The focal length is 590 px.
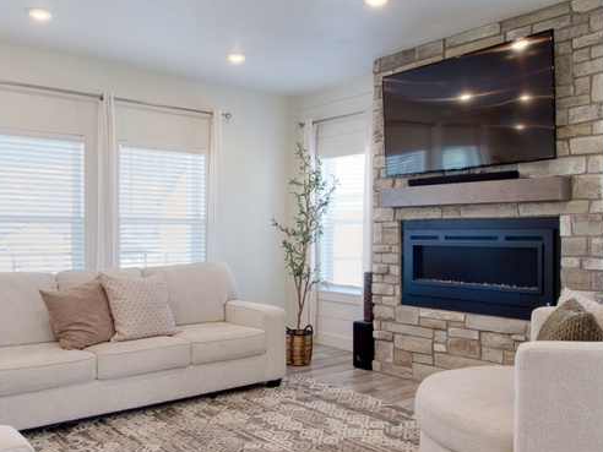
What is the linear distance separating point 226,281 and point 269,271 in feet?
5.21

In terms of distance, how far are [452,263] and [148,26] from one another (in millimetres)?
2818

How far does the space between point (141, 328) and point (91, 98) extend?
7.59 feet

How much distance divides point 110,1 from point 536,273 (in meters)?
3.26

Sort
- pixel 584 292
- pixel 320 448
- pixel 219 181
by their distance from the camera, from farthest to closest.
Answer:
pixel 219 181
pixel 584 292
pixel 320 448

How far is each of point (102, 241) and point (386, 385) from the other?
2656 mm

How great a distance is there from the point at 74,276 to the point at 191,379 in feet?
3.56

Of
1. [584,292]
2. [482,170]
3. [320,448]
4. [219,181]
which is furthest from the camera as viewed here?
[219,181]

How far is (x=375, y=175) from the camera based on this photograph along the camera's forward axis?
201 inches

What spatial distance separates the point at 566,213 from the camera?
3750 millimetres

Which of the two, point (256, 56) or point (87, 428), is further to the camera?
point (256, 56)

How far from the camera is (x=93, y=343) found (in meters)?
3.65

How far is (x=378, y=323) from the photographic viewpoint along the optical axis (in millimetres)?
4980

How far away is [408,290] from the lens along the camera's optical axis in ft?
15.6

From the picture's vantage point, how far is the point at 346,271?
5.92m

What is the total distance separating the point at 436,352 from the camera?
14.6ft

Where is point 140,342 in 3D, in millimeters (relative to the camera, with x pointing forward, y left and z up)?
(3770, 1045, -755)

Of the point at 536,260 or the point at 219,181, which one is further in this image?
the point at 219,181

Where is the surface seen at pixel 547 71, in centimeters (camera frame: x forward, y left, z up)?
(379, -154, 97)

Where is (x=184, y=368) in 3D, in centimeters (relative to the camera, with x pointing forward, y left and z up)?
(388, 78, -95)

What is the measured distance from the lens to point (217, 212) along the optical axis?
18.8 ft

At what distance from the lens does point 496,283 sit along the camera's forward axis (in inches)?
164

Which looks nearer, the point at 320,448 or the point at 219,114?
the point at 320,448
